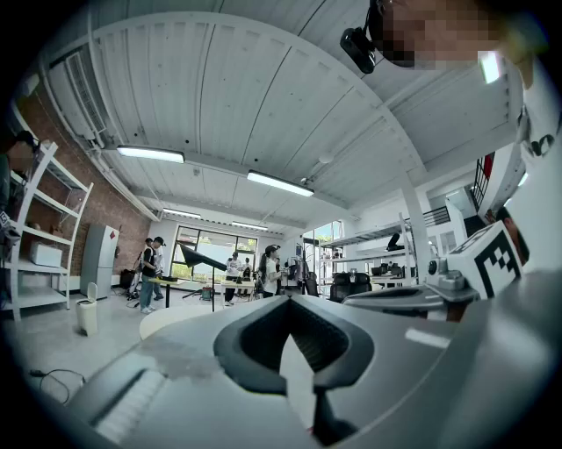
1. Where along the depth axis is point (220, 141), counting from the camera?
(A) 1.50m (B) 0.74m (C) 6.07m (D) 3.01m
(A)
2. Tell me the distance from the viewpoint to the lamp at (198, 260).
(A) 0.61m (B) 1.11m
(A)
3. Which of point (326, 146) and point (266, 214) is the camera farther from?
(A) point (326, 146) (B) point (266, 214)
(B)
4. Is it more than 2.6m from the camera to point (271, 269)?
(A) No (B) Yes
(A)
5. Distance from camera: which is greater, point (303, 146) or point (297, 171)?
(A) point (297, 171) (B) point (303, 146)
(A)
